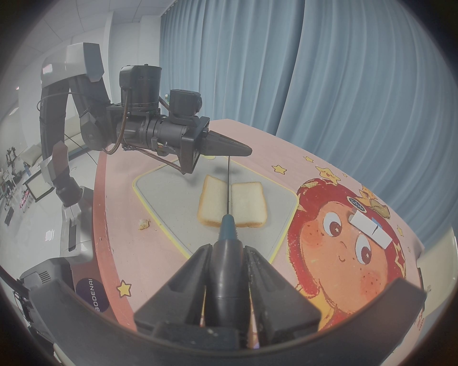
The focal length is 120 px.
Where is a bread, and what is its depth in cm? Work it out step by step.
Location: (245, 202)
Edge pixels: (231, 204), (266, 204)
Size in pixels = 266 - 231 = 35 px
Real size: about 5.2 cm
Depth = focal length * real size / size in pixels = 120 * 5.2 / 35 = 17.8 cm
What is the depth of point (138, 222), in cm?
14.1
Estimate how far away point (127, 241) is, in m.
0.122
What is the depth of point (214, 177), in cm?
21.3
